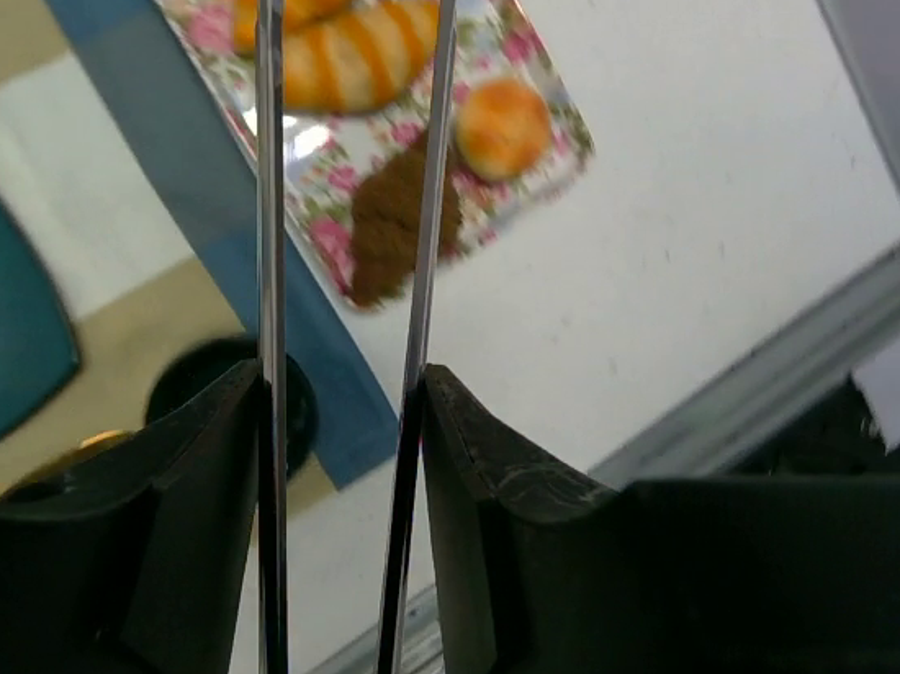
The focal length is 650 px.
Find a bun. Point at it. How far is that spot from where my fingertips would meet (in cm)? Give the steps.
Where the fingertips would meet: at (342, 378), depth ≈ 14.9 cm
Bun: at (503, 128), depth ≈ 41.1 cm
Forward = object depth - fingertip depth = 41.1 - 14.9 = 26.2 cm
Right of the fingertips ≈ 9.3 cm
Down from the fingertips ≈ -13.0 cm
Distance = √(forward² + right² + down²) = √(26.2² + 9.3² + (-13.0)²) = 30.7 cm
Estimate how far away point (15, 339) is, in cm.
36.6
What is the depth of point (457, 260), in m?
0.447
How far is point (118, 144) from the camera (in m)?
0.388
